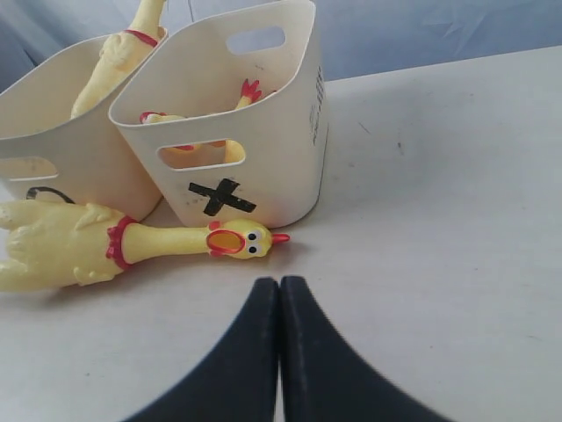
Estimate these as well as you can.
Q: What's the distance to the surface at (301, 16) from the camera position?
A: 0.486 metres
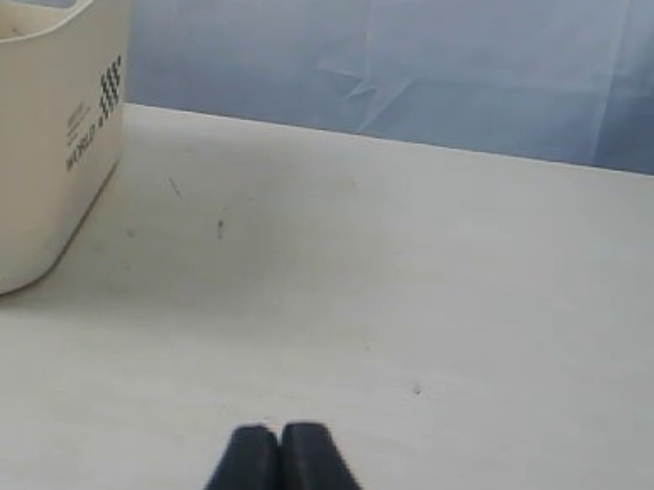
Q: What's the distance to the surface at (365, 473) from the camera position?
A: 0.363 metres
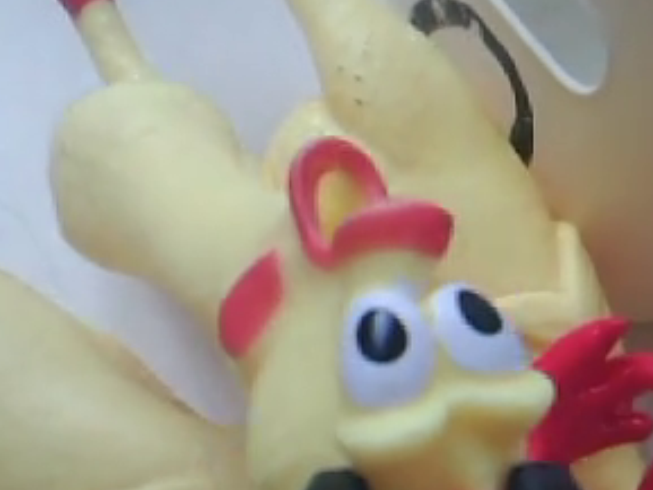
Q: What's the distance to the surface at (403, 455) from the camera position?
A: 0.110 metres
